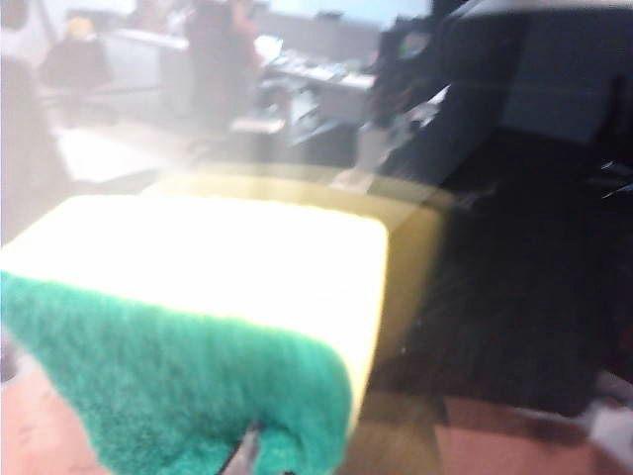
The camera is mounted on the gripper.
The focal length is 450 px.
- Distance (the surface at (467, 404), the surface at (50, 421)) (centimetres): 53
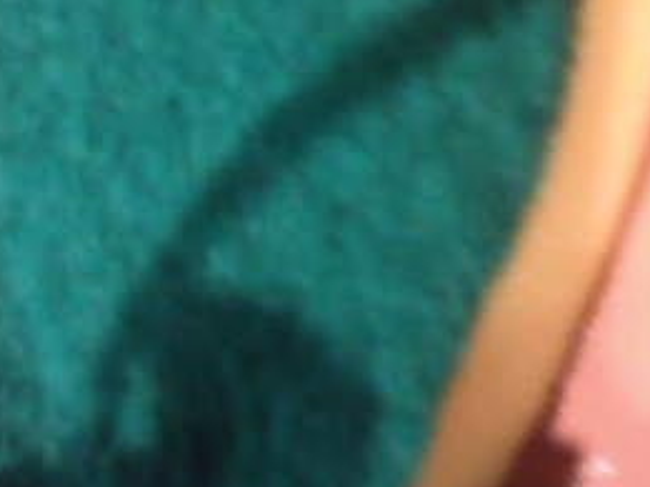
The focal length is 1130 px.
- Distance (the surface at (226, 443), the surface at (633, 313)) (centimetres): 4
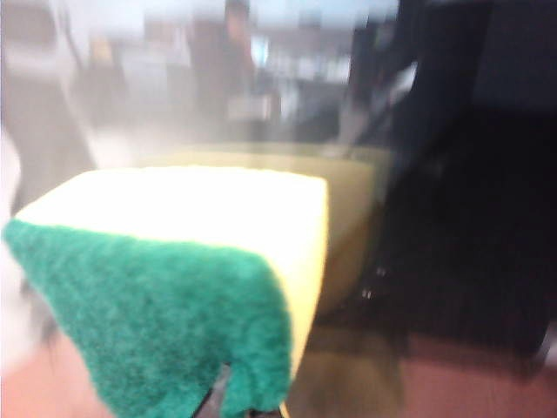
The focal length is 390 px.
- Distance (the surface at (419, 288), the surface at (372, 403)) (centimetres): 26
